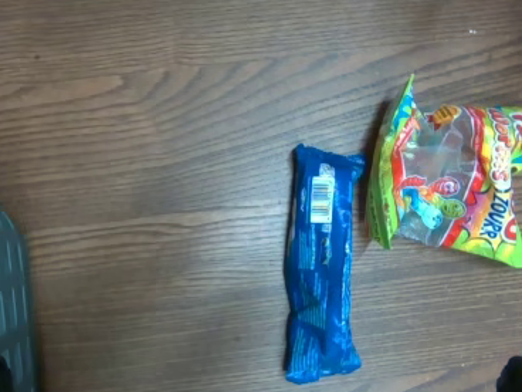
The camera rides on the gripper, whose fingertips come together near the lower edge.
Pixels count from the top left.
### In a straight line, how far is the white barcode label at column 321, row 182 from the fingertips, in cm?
28.8 cm.

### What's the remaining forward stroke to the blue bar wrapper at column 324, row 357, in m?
0.211 m.

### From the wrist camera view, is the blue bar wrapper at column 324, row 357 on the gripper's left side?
No.

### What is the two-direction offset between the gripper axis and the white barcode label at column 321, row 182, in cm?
Right 5.8 cm / down 6.5 cm.

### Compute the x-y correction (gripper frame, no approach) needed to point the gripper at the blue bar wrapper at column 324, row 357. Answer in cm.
Right 6.0 cm / down 18.8 cm.

